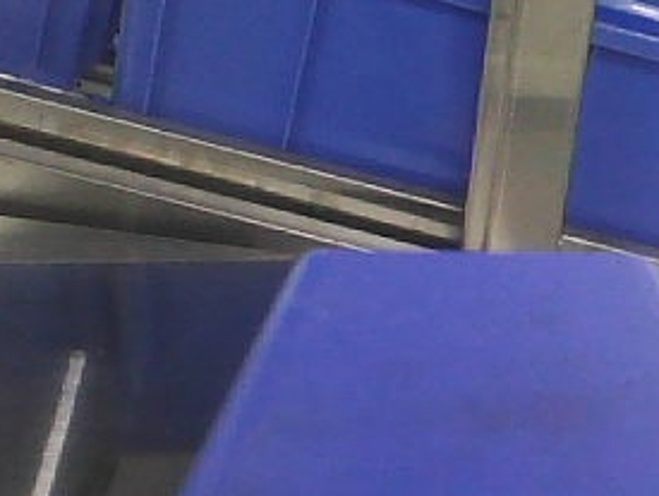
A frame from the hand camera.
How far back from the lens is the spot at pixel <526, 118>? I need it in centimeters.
74.8 centimeters
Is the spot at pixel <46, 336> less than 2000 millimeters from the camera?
yes
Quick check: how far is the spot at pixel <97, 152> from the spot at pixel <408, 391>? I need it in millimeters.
772 millimeters
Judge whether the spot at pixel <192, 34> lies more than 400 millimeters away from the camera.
yes
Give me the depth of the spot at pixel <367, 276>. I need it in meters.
0.113 meters
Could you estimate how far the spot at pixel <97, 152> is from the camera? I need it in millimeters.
841 millimeters
